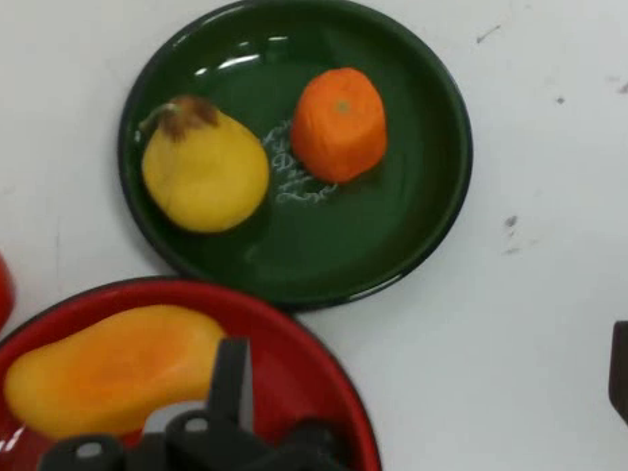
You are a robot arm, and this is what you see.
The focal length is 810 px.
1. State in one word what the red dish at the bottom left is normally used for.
Serving
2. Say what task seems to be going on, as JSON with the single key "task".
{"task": "picking up or placing food-like items in dishes"}
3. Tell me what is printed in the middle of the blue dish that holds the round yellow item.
The dish is green rather than blue, and it has pale decorative lettering in the middle.
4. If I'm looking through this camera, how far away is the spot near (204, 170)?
46.1 cm
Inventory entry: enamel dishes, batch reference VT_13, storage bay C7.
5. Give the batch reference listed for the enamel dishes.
The batch reference for the enamel dishes is VT_13.
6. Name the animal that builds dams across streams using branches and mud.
Beavers build dams across streams using branches and mud.
